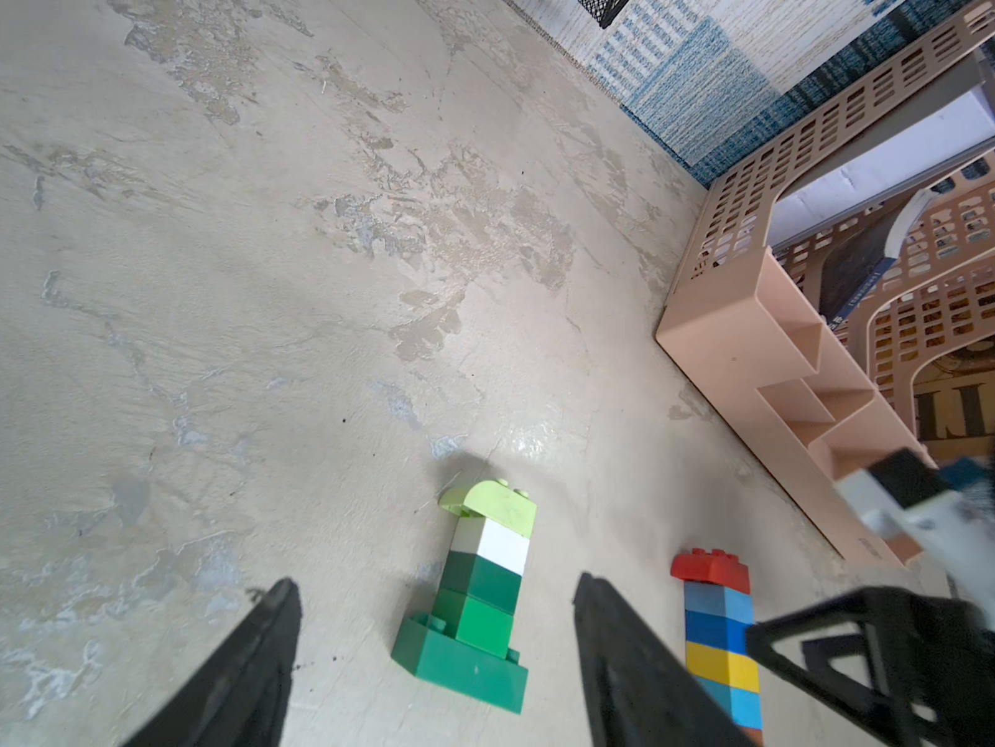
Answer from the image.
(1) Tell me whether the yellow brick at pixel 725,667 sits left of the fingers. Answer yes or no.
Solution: no
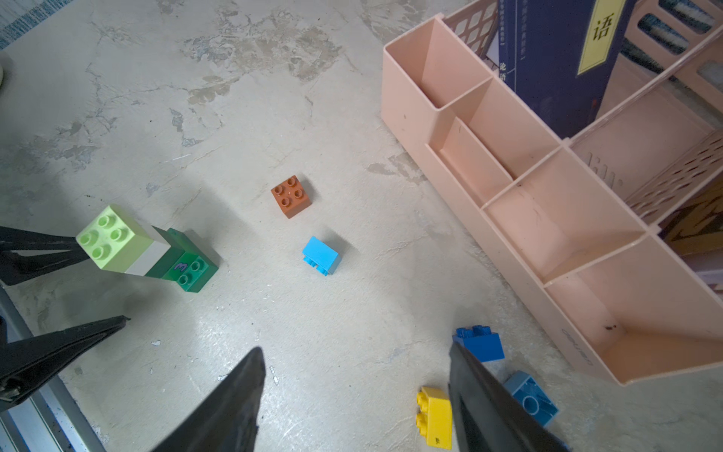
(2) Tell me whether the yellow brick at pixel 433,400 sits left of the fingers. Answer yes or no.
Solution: no
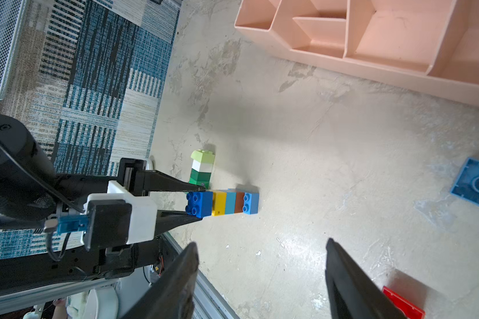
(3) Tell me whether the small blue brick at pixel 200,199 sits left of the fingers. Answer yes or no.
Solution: yes
